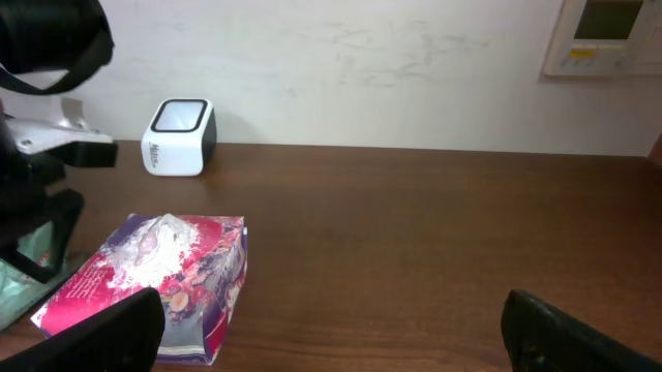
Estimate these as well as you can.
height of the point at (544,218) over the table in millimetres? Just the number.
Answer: 0
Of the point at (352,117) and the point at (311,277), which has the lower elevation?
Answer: point at (311,277)
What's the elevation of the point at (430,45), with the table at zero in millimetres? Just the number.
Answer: 183
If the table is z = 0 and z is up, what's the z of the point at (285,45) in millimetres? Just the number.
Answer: 176
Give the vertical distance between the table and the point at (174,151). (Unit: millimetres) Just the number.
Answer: 44
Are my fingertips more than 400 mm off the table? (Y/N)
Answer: N
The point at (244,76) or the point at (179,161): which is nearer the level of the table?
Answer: point at (179,161)
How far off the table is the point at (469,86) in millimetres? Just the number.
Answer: 119
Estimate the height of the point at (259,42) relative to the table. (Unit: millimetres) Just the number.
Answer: 180
